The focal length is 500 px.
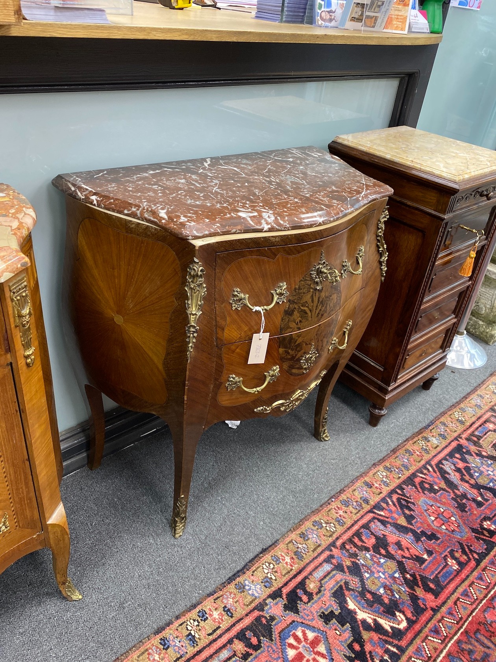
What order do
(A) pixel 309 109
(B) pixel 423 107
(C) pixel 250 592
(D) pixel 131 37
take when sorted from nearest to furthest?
1. (D) pixel 131 37
2. (C) pixel 250 592
3. (A) pixel 309 109
4. (B) pixel 423 107

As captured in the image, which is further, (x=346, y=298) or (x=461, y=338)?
(x=461, y=338)

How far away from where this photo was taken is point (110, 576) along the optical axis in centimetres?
127

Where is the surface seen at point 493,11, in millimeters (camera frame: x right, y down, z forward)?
(1057, -1374, 2168)

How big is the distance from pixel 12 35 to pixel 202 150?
0.57 meters

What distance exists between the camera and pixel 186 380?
42.4 inches

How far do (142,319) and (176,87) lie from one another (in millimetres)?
604

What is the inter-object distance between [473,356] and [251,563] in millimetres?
1495

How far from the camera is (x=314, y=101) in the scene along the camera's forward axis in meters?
1.63

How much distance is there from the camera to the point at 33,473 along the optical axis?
95cm

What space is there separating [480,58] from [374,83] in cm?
79

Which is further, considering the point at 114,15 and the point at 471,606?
the point at 471,606

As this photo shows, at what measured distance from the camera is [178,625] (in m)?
1.18

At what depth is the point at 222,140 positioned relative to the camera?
1439 millimetres

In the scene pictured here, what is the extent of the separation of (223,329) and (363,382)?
3.04 feet

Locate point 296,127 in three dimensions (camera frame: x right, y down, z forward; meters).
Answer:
(0.16, -0.66, 1.62)

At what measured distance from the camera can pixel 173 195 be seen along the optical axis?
42.2 inches

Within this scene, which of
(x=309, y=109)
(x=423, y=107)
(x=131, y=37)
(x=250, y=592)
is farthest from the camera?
(x=423, y=107)

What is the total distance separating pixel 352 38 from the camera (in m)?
1.43

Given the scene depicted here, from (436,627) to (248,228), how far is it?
1.08m

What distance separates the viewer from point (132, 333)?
3.63 ft

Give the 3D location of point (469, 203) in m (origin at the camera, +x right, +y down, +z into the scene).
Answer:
(0.66, -0.38, 1.50)

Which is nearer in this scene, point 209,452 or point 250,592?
point 250,592
